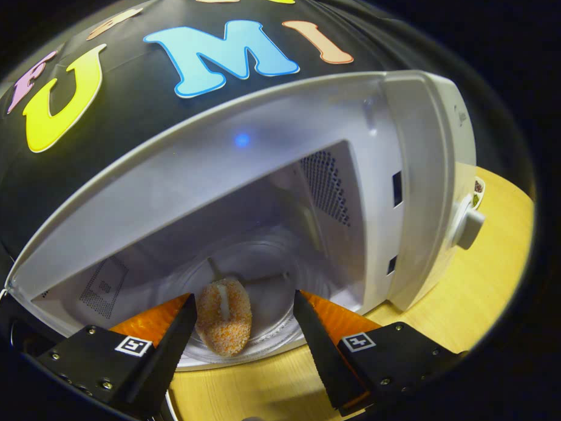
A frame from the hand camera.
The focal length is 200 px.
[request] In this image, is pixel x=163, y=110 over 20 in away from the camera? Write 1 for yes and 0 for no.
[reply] 0
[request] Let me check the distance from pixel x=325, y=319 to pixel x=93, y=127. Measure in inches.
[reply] About 21.5 in
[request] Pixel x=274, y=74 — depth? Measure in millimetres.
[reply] About 358 mm
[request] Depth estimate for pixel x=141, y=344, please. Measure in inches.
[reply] About 2.0 in
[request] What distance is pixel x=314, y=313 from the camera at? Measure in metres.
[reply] About 0.110 m
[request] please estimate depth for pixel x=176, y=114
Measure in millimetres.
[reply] About 316 mm
